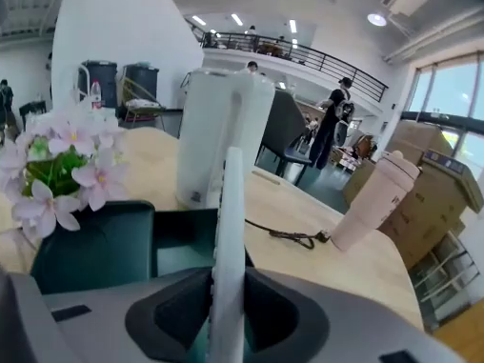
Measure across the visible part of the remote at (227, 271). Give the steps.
True size ≈ 2.3 cm
Edge pixels: (211, 271), (244, 273)
Size in pixels = √((244 − 211)² + (273 − 271)²) = 33 px
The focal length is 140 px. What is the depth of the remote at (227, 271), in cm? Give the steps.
Depth = focal length × true size / size in pixels = 140 × 2.3 / 33 = 9.8 cm
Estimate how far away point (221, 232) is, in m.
0.107
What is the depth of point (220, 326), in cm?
7.4
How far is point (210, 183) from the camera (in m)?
0.260
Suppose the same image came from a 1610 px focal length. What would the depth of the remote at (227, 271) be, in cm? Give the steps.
Depth = focal length × true size / size in pixels = 1610 × 2.3 / 33 = 112.2 cm
